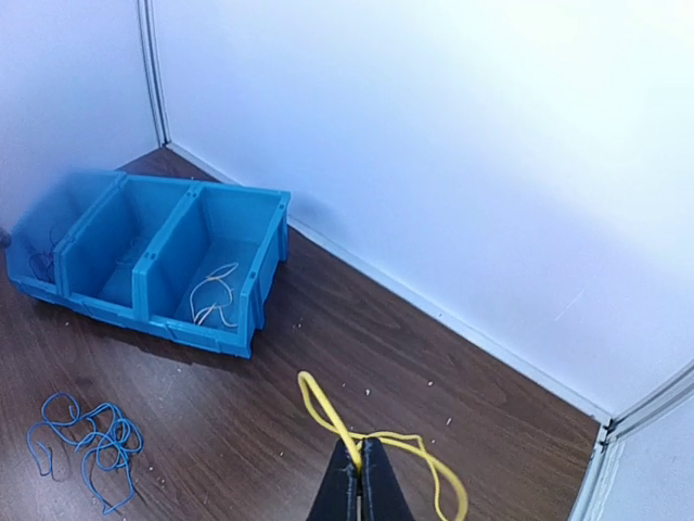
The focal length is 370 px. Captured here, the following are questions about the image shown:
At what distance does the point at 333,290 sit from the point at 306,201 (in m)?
0.183

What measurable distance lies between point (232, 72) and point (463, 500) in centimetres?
75.8

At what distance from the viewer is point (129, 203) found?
1.837 ft

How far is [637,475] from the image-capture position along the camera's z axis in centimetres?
32.3

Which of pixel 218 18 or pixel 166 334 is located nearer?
pixel 166 334

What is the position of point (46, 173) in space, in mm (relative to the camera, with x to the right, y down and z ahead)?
(-715, -198, 635)

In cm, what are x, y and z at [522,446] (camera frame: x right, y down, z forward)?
(22.5, 24.9, 40.8)

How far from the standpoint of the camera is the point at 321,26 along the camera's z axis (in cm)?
43.5

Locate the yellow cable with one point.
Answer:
(322, 410)

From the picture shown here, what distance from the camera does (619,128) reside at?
28.4 cm

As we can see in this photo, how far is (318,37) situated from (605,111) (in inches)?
14.86

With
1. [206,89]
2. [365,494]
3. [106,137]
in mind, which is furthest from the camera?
[106,137]

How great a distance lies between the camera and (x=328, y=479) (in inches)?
2.77

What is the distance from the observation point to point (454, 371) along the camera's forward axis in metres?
0.486

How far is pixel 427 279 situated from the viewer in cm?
56.7

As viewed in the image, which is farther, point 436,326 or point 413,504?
point 436,326

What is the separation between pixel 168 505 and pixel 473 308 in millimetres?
493

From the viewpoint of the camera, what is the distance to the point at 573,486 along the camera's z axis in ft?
1.194
